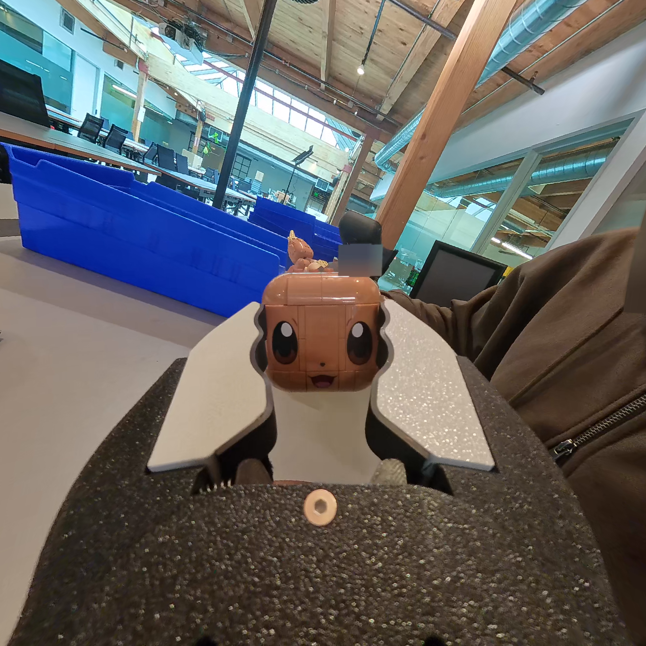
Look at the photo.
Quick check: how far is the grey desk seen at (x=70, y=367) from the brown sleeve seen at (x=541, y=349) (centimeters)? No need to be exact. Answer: 42 centimeters
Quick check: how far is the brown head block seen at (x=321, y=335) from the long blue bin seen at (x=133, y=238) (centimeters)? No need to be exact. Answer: 29 centimeters
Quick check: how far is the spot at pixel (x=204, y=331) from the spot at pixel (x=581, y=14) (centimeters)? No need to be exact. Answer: 393 centimeters
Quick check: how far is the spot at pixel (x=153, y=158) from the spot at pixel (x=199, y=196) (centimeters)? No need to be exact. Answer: 128 centimeters
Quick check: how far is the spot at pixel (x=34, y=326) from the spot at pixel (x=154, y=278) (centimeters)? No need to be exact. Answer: 13 centimeters
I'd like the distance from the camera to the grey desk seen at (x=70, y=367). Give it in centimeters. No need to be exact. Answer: 19 centimeters
